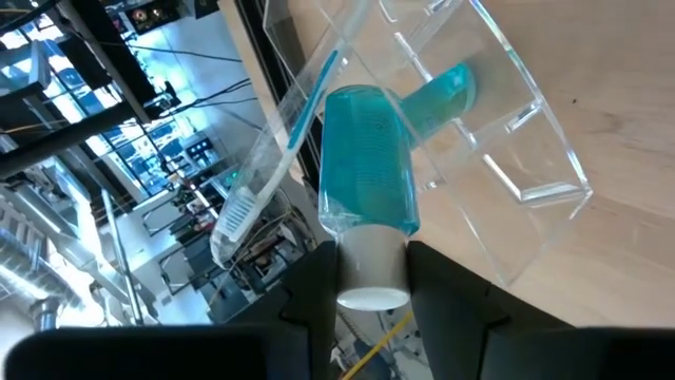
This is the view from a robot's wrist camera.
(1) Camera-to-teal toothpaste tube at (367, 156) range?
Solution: 0.11 m.
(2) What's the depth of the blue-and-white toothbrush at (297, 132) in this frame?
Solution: 0.19 m.
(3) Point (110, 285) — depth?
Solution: 4.51 m.
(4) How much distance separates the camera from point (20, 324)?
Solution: 3.36 m.
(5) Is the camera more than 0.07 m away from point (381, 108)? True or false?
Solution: True.
